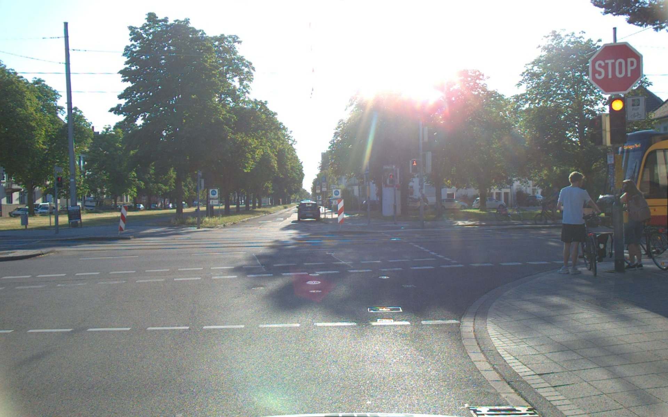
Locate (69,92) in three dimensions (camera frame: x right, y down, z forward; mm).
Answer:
(-15995, -6367, 33284)

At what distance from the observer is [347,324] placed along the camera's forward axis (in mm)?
6973

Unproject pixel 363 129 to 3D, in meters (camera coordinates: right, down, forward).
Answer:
(1.89, -5.56, 43.41)

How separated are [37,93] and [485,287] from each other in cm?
6258

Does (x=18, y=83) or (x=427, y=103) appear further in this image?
(x=18, y=83)

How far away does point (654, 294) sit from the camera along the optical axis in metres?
7.94

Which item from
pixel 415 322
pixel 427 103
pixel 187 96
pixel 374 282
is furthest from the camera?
pixel 187 96

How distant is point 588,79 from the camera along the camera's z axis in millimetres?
10423

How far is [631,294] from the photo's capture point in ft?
26.3

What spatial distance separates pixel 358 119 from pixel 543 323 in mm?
41909

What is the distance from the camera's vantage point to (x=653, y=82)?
33.5 meters

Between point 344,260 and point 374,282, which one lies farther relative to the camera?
point 344,260

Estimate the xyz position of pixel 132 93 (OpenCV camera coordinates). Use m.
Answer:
(-13.76, -7.05, 37.24)

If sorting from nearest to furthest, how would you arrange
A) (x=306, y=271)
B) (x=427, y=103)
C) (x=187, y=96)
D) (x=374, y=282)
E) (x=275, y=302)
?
(x=275, y=302) < (x=374, y=282) < (x=306, y=271) < (x=427, y=103) < (x=187, y=96)

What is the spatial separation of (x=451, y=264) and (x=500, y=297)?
3719 mm

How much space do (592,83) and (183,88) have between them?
32775 mm

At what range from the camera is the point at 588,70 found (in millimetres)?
10450

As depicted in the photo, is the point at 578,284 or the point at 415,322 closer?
the point at 415,322

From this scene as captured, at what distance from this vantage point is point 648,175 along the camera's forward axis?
20.0m

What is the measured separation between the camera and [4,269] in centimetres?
1325

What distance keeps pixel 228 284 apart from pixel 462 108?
89.7 feet

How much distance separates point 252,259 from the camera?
46.4 ft

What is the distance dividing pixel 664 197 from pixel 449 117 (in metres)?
15.3
